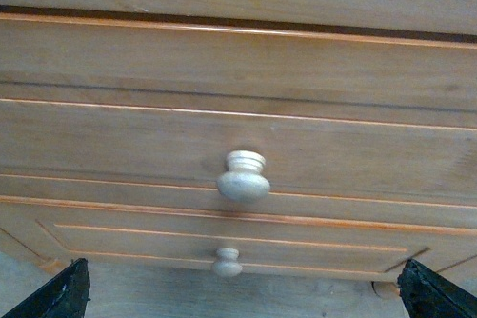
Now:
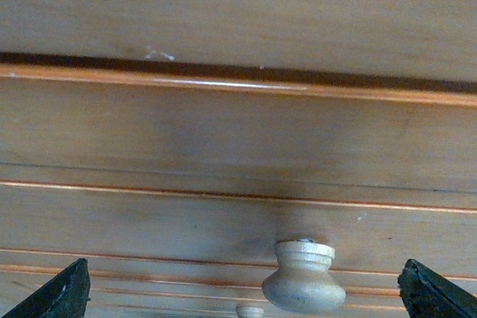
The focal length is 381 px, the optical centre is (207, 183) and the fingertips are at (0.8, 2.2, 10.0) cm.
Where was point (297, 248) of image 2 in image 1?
[238, 154]
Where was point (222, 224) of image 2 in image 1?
[189, 137]
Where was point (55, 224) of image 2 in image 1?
[79, 142]
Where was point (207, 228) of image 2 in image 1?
[180, 143]
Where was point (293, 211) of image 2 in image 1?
[232, 124]
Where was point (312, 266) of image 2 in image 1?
[248, 166]
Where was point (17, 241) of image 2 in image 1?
[49, 164]
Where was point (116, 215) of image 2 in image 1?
[120, 131]
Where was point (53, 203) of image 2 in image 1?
[80, 120]
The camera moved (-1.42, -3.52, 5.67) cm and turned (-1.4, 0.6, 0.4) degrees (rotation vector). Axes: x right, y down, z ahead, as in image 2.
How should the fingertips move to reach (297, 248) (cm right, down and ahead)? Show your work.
Same point in image 1: (238, 154)
Lens distortion: small
Corrected for the turn = (238, 154) rotated by (1.4, -0.6, -0.4) degrees = (234, 144)
Disparity in y = 144 − 248 = -104 px
Pixels from centre = 144 − 183 = -39 px
Depth = (focal length × move down − pixels from centre × move ahead) ÷ disparity = (381 × (-3.52) − (-39) × 5.67) ÷ (-104) = (-1341.12 − (-221.13)) ÷ (-104) = -1119.99 ÷ (-104) = 10.8 cm
Right of the camera = (x − centre x) × depth ÷ focal length = (297 − 207) × 10.8 ÷ 381 = 2.6 cm
Down from the camera = (y − centre y) × depth ÷ focal length = (248 − 183) × 10.8 ÷ 381 = 1.8 cm
From the fingertips = (right, down, depth) − fingertips = (2.6, 1.8, 10.8) − (0.8, 2.2, 10.0) = (1.8, -0.4, 0.8) cm
Between the fingers? maybe
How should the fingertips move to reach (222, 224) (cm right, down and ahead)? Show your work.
Same point in image 1: (189, 137)
Lens distortion: small
Corrected for the turn = (189, 137) rotated by (1.4, -0.6, -0.4) degrees = (185, 128)
Disparity in y = 128 − 224 = -96 px
Pixels from centre = 128 − 183 = -55 px
Depth = (focal length × move down − pixels from centre × move ahead) ÷ disparity = (381 × (-3.52) − (-55) × 5.67) ÷ (-96) = (-1341.12 − (-311.85)) ÷ (-96) = -1029.27 ÷ (-96) = 10.7 cm
Right of the camera = (x − centre x) × depth ÷ focal length = (222 − 207) × 10.7 ÷ 381 = 0.4 cm
Down from the camera = (y − centre y) × depth ÷ focal length = (224 − 183) × 10.7 ÷ 381 = 1.2 cm
From the fingertips = (right, down, depth) − fingertips = (0.4, 1.2, 10.7) − (0.8, 2.2, 10.0) = (-0.4, -1.0, 0.7) cm
Between the fingers? maybe
